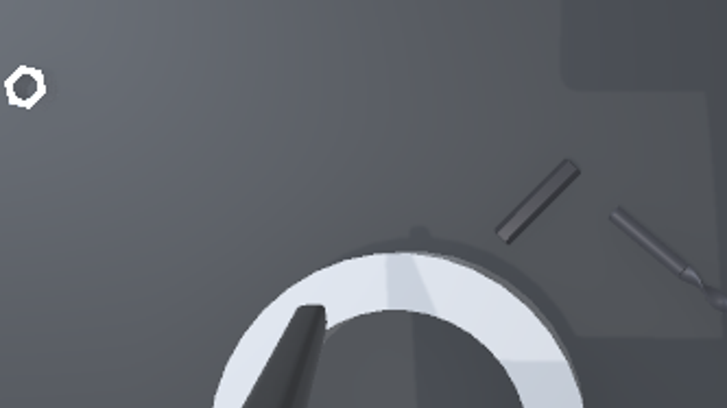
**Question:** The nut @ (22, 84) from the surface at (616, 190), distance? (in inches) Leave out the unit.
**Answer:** 7.9

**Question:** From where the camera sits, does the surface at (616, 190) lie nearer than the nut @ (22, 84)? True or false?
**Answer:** True

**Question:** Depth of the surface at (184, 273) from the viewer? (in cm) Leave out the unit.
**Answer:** 26.3

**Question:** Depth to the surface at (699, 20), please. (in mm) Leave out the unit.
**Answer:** 223

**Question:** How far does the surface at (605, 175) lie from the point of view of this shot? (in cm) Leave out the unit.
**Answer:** 22.9

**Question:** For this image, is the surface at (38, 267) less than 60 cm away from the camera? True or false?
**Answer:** True

